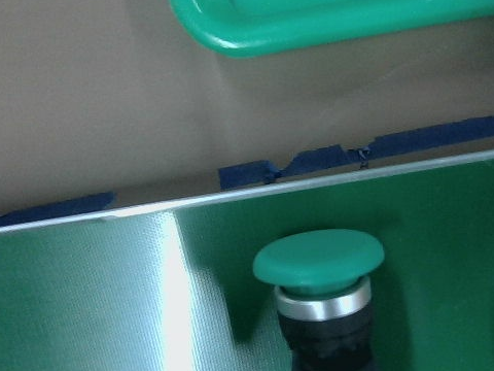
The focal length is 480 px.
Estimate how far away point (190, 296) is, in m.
0.167
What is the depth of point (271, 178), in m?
0.225
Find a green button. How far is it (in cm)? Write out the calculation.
Location: (319, 262)
Endpoints: (253, 271), (383, 254)
Span in pixels = sqrt((383 - 253)^2 + (271 - 254)^2) = 131 px
Actual span: about 4.3 cm
Depth = focal length * actual span / span in pixels = 480 * 4.3 / 131 = 15.8 cm
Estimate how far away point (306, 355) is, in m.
0.154
